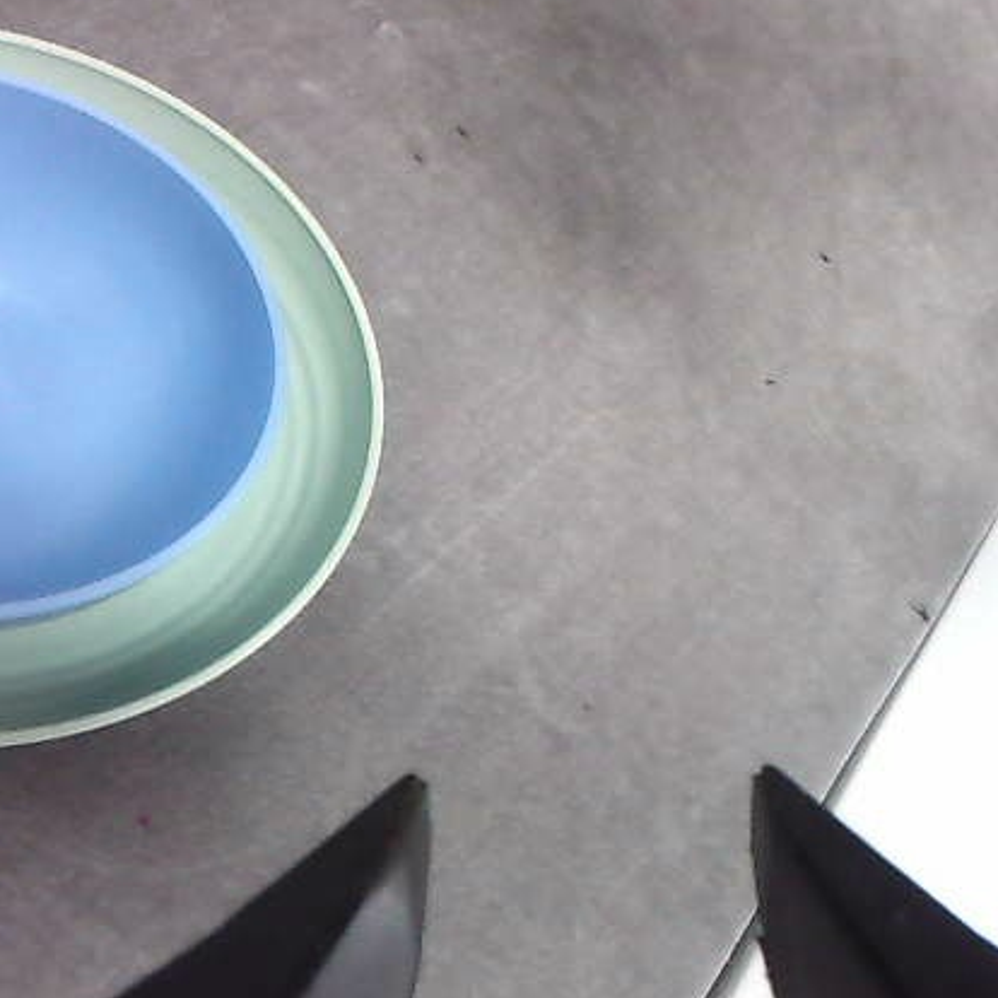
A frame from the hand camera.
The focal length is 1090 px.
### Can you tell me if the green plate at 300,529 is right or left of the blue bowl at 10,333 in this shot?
right

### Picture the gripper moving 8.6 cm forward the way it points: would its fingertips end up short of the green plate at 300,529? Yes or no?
yes

